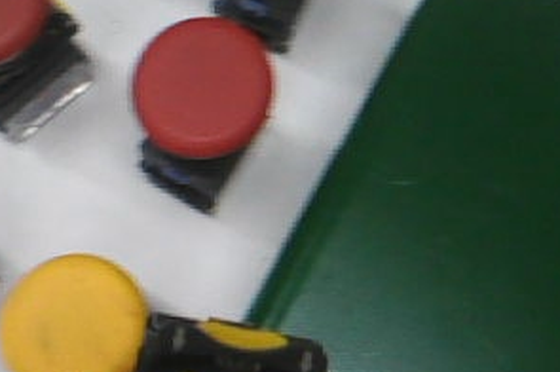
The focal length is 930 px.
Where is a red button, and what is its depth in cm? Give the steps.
Position in the image: (205, 80)
Edge pixels: (203, 18), (203, 158)
Size in pixels = 158 - 18 = 140 px
Real size ≈ 3.8 cm
Distance = focal length × real size / size in pixels = 930 × 3.8 / 140 = 25.2 cm
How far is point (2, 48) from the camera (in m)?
0.246
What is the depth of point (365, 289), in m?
0.241
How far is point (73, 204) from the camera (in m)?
0.316
